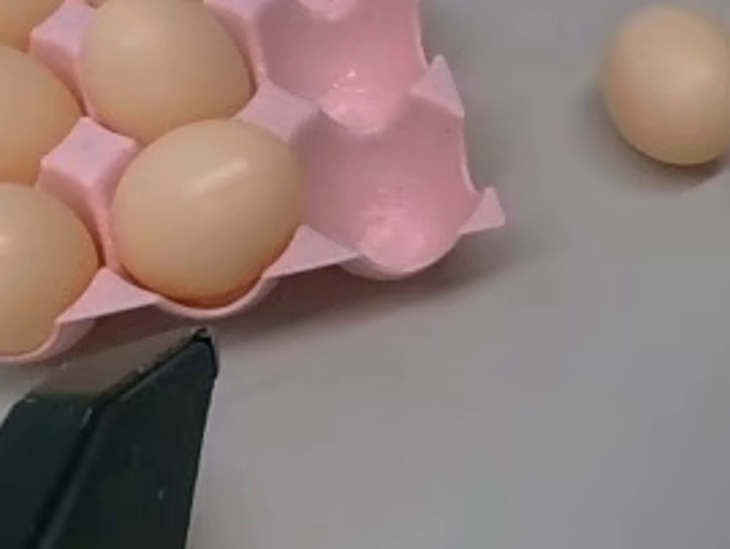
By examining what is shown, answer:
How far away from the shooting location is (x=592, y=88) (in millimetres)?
309

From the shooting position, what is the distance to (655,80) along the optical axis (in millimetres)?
269

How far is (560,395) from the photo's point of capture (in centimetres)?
24.4

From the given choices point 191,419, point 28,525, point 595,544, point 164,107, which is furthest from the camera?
point 164,107

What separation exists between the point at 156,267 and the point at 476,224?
0.237 feet

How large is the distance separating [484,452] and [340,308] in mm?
54

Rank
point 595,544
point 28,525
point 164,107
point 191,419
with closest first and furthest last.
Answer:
1. point 28,525
2. point 191,419
3. point 595,544
4. point 164,107

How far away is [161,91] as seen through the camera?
0.262m

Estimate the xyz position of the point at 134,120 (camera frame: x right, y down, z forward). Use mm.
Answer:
(-55, -37, 263)

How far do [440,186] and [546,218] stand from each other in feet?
0.100

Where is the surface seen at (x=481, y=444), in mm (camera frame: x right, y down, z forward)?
(26, 38, 238)

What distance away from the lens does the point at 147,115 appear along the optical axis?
26.2cm

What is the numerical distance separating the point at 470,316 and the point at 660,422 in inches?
2.07

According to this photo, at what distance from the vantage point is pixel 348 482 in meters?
0.235

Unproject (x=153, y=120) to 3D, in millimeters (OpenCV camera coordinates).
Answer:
(-50, -37, 263)

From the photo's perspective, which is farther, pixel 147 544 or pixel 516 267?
pixel 516 267

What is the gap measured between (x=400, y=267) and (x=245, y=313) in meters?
0.042

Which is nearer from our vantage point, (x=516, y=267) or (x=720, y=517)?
(x=720, y=517)

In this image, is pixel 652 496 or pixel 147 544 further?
pixel 652 496

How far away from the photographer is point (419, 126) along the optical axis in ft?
0.885

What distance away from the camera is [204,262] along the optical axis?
0.782ft

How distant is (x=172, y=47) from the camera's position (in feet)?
0.867
